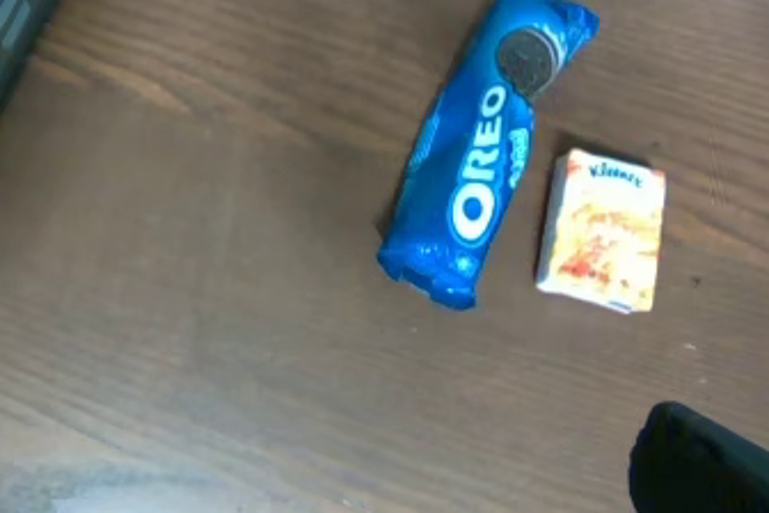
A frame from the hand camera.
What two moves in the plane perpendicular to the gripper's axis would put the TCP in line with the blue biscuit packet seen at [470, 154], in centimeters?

Move the gripper 10.0 centimeters right and 8.5 centimeters down.

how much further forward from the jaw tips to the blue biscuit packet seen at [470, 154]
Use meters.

About 0.277 meters, forward only.

